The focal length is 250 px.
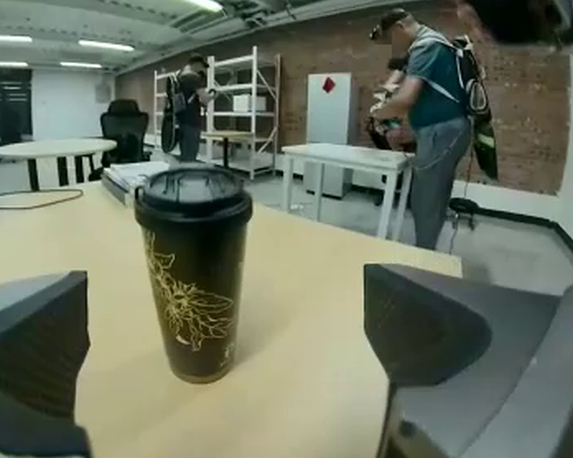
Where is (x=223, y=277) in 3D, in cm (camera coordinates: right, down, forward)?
(-4.1, 3.3, 16.6)

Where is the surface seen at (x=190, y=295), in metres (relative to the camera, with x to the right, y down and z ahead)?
(-0.062, 0.047, 0.162)

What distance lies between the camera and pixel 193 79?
1.928 meters

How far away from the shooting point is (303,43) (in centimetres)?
299.7

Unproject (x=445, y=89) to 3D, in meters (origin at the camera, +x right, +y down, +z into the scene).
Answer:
(0.856, -0.638, 1.090)

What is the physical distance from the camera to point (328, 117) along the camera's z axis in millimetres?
2702

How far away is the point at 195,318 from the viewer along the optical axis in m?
0.173

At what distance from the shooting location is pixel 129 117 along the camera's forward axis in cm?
184.4

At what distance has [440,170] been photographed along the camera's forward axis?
1281 millimetres

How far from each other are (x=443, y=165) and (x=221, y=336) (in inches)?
57.23

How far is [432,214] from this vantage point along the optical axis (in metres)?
1.412

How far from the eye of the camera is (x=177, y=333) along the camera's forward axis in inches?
7.13

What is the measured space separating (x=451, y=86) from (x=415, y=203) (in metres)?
0.665

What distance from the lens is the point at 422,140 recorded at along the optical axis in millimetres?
1286
